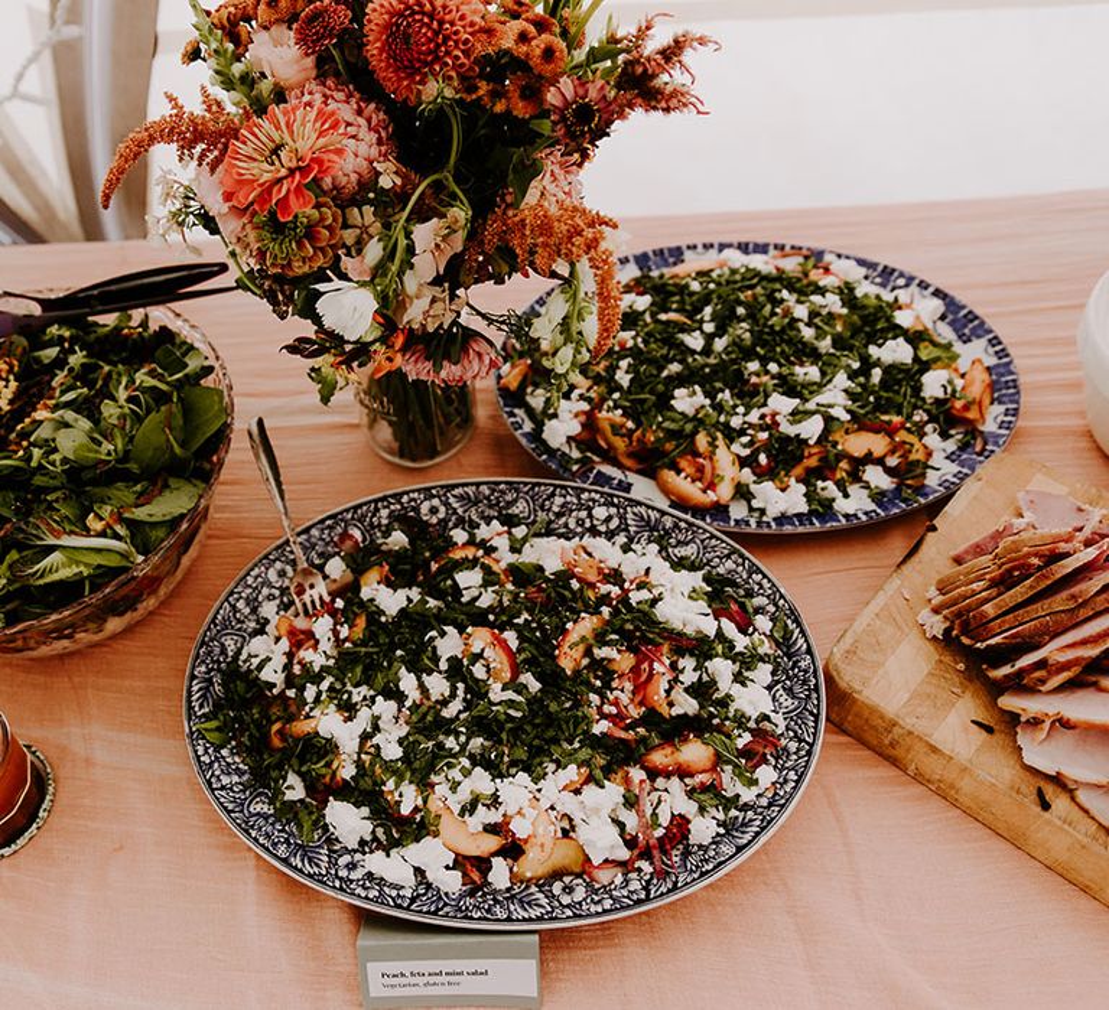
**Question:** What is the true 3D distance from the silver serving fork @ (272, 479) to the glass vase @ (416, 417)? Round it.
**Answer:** 15 centimetres

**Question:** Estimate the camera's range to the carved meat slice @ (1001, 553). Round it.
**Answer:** 109 centimetres

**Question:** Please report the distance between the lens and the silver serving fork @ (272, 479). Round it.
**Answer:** 114 centimetres

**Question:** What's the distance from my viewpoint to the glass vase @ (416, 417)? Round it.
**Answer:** 125 centimetres

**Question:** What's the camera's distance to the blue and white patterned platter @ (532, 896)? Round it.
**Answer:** 98 centimetres

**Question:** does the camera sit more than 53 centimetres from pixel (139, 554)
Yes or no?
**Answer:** Yes

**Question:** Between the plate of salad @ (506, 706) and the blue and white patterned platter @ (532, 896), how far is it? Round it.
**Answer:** 13 centimetres

